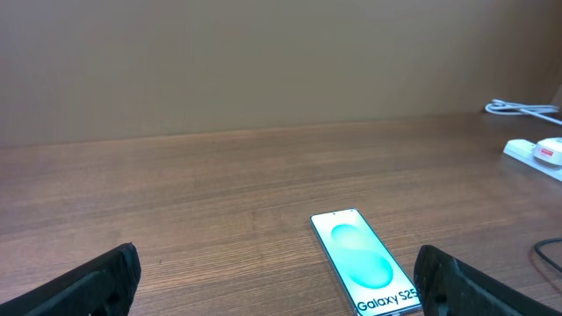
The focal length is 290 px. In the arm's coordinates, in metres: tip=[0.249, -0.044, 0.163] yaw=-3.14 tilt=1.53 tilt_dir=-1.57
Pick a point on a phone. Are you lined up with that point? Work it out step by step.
Phone: at (379, 288)
Spot straight below the gripper: below the picture
Error right in the picture ≈ 0.104 m
Error up in the picture ≈ 0.119 m
Picture right, in the arm's axes = (cos(yaw), sin(yaw)) = (cos(-3.14), sin(-3.14)) = (-1.000, -0.002)
Picture up, in the arm's axes = (-sin(yaw), cos(yaw)) = (0.002, -1.000)
Move = error right · picture right + error up · picture up = 0.104 · (-1.000, -0.002) + 0.119 · (0.002, -1.000) = (-0.104, -0.119) m
New position = tip + move = (0.249, -0.044) + (-0.104, -0.119) = (0.145, -0.163) m
Distance to move = √((-0.104)² + (-0.119)²) = 0.158 m
Lined up (within 0.02 m)? 0.158 ≥ 0.02, so no
